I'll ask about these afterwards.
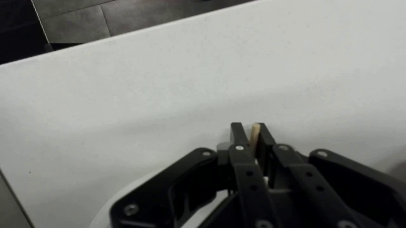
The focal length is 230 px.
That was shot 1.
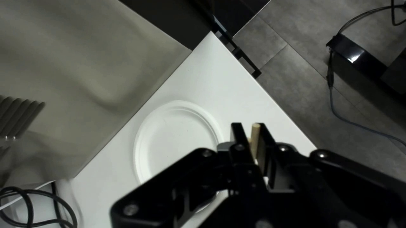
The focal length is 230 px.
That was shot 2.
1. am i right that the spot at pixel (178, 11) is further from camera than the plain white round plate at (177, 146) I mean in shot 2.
nope
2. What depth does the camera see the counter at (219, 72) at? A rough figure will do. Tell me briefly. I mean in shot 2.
Its depth is about 0.46 meters.
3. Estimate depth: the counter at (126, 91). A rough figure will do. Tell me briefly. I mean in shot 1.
Depth: 0.18 meters.
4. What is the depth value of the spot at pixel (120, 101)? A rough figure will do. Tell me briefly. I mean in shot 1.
The depth is 0.18 meters.
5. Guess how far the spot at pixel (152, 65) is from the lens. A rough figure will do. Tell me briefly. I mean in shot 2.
0.45 meters from the camera.
